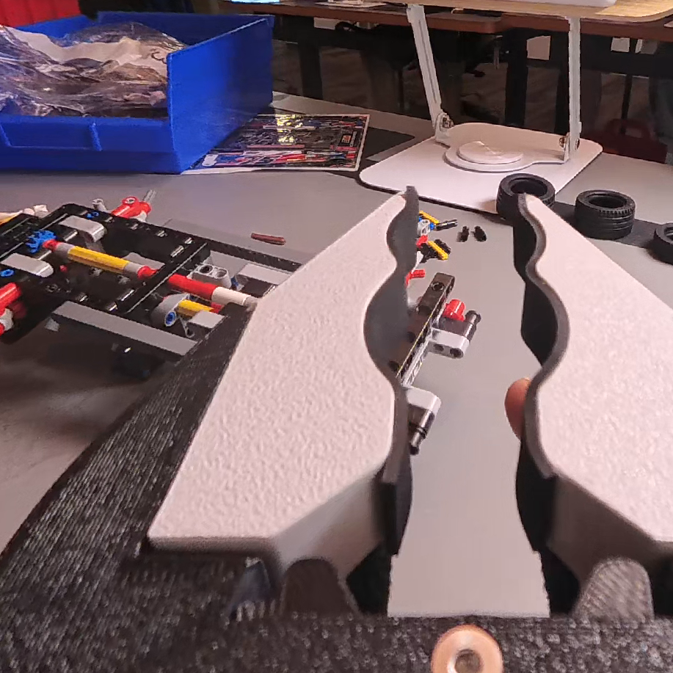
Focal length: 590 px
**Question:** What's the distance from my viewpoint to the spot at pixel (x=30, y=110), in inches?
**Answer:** 22.5 inches from the camera.

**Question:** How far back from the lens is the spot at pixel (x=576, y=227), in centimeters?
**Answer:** I'd estimate 39.9 centimeters.

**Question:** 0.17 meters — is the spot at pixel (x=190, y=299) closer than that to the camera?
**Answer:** No.

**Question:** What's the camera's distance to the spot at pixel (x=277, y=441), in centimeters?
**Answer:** 8.0 centimeters from the camera.

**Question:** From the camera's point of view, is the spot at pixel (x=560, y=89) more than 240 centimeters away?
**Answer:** No.

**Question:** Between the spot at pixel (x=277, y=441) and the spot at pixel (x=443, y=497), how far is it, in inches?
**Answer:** Roughly 6.6 inches in a straight line.

